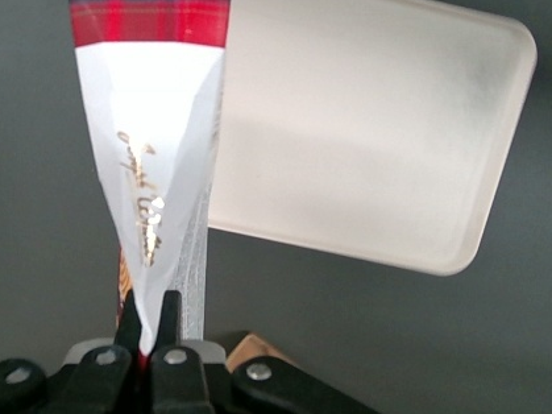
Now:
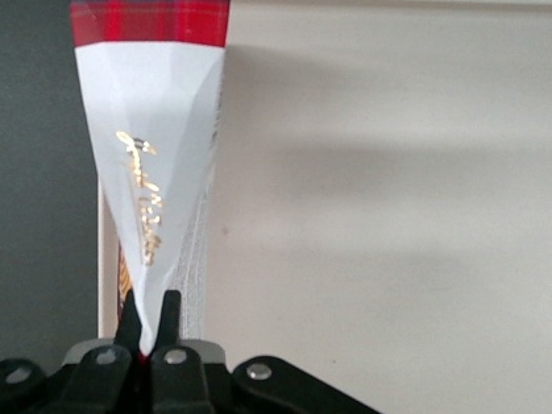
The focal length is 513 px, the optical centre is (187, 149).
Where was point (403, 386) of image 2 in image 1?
[293, 203]
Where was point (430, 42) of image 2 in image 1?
[344, 10]
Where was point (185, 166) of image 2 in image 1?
moved
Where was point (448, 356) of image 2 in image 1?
[321, 190]
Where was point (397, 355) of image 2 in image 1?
[293, 183]
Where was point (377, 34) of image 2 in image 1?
out of view
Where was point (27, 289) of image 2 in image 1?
hidden
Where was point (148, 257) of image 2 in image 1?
moved
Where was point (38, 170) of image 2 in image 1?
hidden
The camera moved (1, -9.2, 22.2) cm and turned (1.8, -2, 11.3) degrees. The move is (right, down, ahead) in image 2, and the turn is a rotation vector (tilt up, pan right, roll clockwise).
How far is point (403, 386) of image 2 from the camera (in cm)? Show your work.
Same point in image 1: (293, 203)
Lens distortion: small
Without the rotation = (293, 203) rotated by (-1.8, 2, -11.3) degrees = (322, 196)
Parallax in y = 196 - 386 = -190 px
Pixels from centre = 196 - 149 = 47 px
Depth = (focal length * move down - pixels from centre * move ahead) / parallax = (513 * (-9.2) - 47 * 22.2) / (-190) = (-4719.6 - 1043.4) / (-190) = -5763 / (-190) = 30.3 cm
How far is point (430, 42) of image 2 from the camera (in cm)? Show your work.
Same point in image 1: (344, 10)
Lens distortion: small
Without the rotation = (344, 10) rotated by (-1.8, 2, -11.3) degrees = (333, -4)
Parallax in x = 333 - 430 = -97 px
Pixels from centre = 333 - 187 = 146 px
Depth = (focal length * move right - pixels from centre * move ahead) / parallax = (513 * 1 - 146 * 22.2) / (-97) = (513 - 3241.2) / (-97) = -2728.2 / (-97) = 28.1 cm
